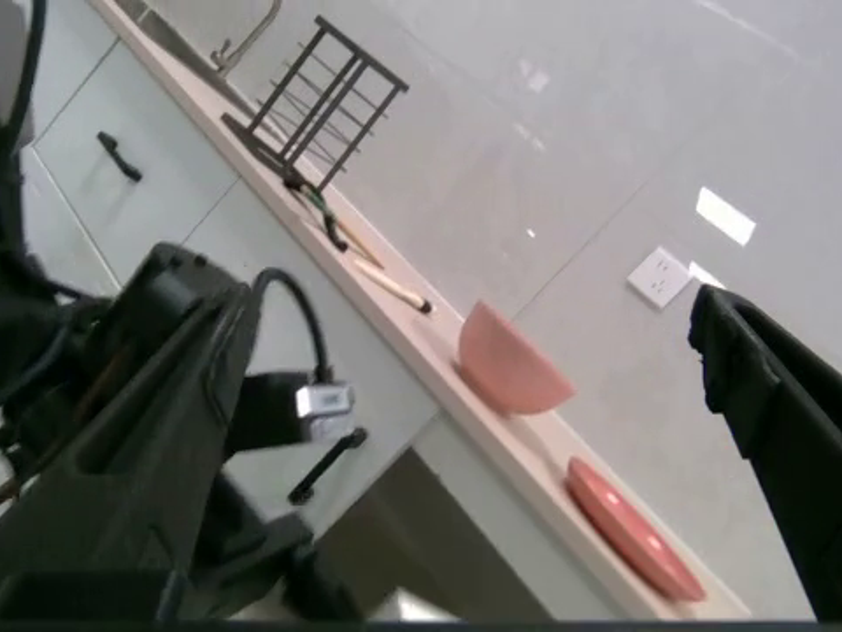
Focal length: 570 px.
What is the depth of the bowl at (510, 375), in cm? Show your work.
Real span ≈ 12.2 cm
Endpoints: (462, 330), (548, 410)
Span in pixels = √((548 − 462)² + (410 − 330)²) = 117 px
Distance = focal length × real span / span in pixels = 570 × 12.2 / 117 = 59.4 cm
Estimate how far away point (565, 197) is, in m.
1.165
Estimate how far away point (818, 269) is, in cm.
96.1
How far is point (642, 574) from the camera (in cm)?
46.4
